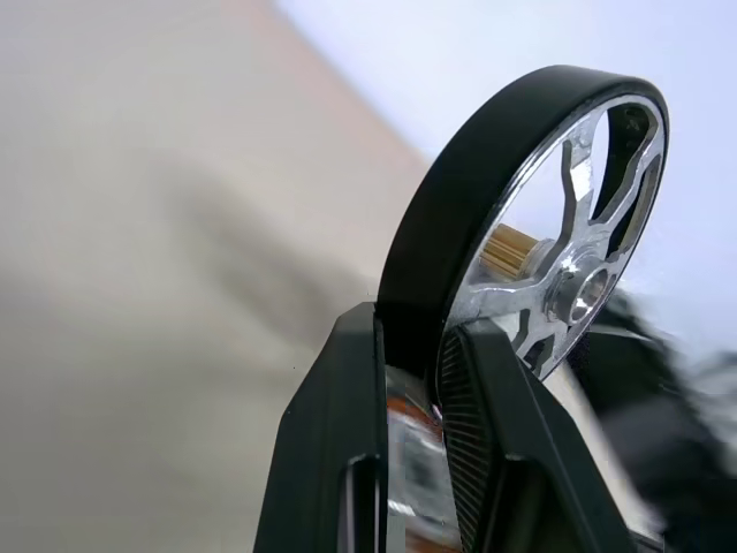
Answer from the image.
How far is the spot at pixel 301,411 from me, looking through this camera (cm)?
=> Close to 6.5 cm.
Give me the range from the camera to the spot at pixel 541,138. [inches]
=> Roughly 3.0 in.
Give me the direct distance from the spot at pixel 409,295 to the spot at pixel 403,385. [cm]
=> ~2.0 cm
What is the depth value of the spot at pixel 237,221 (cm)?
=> About 23.1 cm.
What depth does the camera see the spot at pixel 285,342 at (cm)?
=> That's 21.2 cm.
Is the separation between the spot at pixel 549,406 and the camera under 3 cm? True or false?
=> False.
